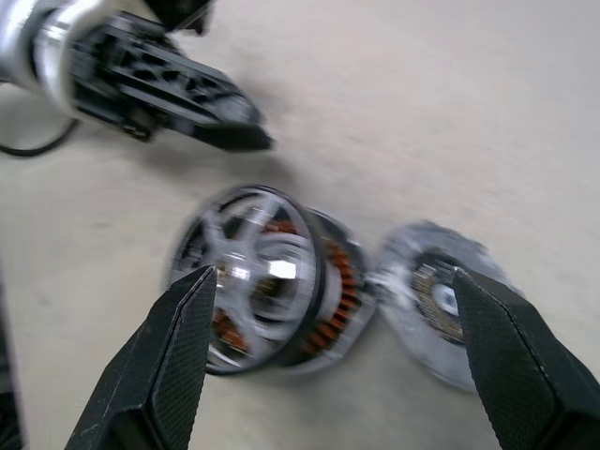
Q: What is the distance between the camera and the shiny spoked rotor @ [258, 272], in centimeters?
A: about 14.9 centimeters
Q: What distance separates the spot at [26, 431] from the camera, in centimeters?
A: about 16.6 centimeters
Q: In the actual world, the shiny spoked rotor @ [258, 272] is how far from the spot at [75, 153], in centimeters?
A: about 19.6 centimeters
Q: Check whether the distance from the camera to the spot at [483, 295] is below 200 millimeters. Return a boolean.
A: true
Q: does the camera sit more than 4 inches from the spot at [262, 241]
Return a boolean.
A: true
